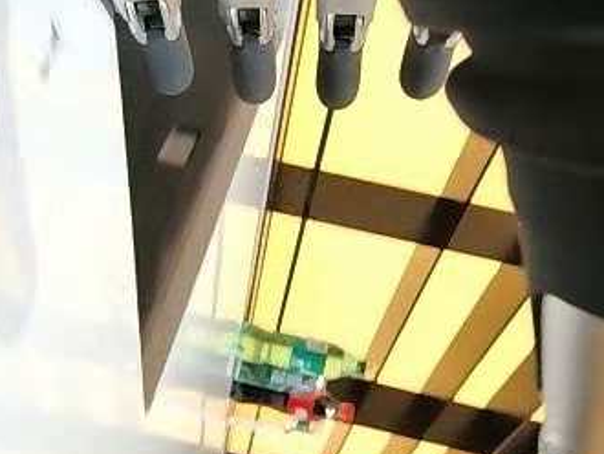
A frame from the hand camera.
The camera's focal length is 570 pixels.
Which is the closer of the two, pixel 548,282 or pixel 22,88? pixel 548,282
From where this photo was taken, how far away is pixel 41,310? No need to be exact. approx. 157mm
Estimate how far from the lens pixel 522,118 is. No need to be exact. approx. 64mm
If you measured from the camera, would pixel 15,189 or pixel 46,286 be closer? pixel 15,189
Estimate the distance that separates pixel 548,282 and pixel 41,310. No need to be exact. approx. 134mm
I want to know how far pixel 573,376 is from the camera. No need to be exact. approx. 76mm
